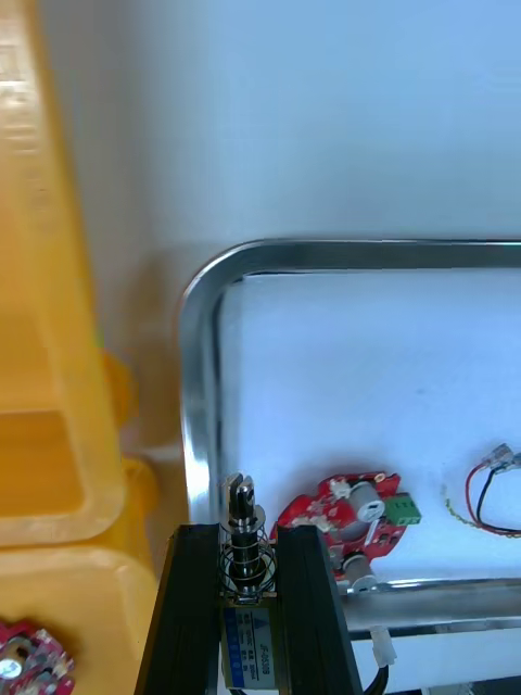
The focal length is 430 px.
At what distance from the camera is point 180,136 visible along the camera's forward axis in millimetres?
172

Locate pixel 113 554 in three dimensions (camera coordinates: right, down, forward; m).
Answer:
(-0.055, 0.088, 0.172)

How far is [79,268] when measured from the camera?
12.4cm

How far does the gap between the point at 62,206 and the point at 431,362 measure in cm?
18.8

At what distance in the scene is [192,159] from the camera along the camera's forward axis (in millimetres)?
176

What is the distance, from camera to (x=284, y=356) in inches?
8.44

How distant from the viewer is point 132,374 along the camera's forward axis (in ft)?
0.697

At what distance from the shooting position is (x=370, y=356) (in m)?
0.219

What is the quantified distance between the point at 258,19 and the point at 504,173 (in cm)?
12.3

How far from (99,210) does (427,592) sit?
1.031 feet

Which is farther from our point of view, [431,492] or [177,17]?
[431,492]

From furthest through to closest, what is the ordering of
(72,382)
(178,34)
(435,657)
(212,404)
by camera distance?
(435,657), (212,404), (178,34), (72,382)

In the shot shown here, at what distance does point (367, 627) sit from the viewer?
10.80 inches

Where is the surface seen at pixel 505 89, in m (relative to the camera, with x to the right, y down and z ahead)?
(0.106, -0.103, 0.175)

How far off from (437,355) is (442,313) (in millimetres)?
24

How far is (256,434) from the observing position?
0.761 ft

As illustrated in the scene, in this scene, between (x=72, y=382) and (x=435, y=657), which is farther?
(x=435, y=657)

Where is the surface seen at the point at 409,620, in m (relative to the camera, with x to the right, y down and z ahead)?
(0.105, 0.186, 0.277)

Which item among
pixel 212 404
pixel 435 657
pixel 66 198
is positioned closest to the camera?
pixel 66 198

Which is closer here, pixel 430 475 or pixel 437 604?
pixel 430 475

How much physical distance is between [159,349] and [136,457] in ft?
0.222

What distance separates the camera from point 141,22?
156 millimetres

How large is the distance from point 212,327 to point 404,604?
0.240 meters
